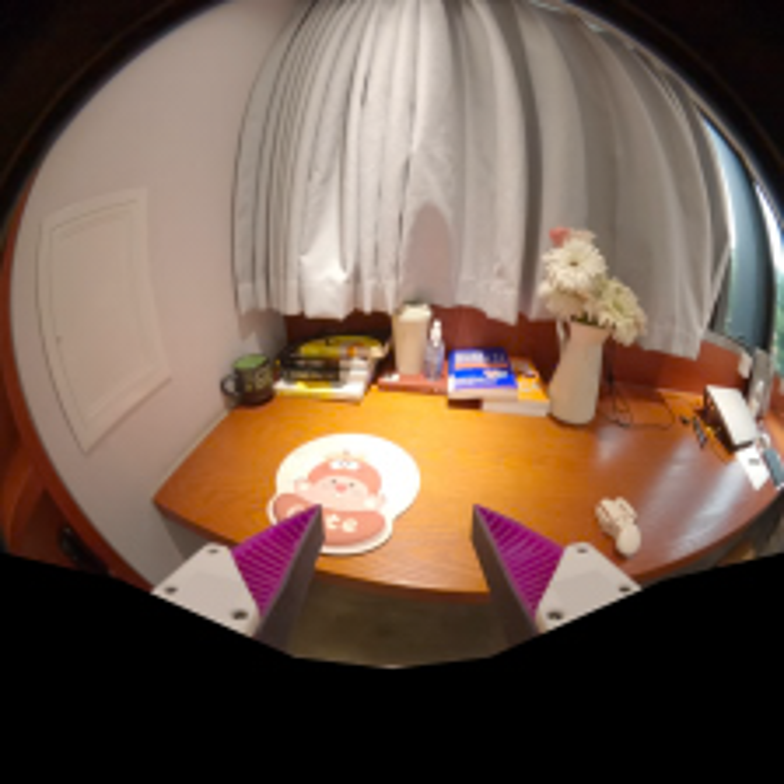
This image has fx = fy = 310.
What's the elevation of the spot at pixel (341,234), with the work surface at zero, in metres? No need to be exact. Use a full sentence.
The spot at pixel (341,234) is 0.35 m above the work surface.
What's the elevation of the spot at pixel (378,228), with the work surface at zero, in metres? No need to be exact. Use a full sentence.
The spot at pixel (378,228) is 0.36 m above the work surface.
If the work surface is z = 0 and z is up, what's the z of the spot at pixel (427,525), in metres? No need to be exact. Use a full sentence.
Measured up from the work surface, the spot at pixel (427,525) is at 0.00 m.
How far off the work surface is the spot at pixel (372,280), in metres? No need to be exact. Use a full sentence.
Measured up from the work surface, the spot at pixel (372,280) is at 0.25 m.
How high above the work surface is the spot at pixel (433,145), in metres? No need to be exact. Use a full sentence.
Relative to the work surface, the height of the spot at pixel (433,145) is 0.54 m.
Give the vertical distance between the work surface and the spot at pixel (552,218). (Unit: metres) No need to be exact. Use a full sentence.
Measured up from the work surface, the spot at pixel (552,218) is at 0.41 m.
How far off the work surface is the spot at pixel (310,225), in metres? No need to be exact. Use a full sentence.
Measured up from the work surface, the spot at pixel (310,225) is at 0.37 m.
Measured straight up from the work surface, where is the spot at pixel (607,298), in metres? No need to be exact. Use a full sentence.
Relative to the work surface, the height of the spot at pixel (607,298) is 0.28 m.
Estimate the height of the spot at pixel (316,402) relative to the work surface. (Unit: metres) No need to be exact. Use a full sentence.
The spot at pixel (316,402) is 0.00 m above the work surface.
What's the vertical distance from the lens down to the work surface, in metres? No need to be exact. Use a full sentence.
The lens's height over the work surface is 0.36 m.
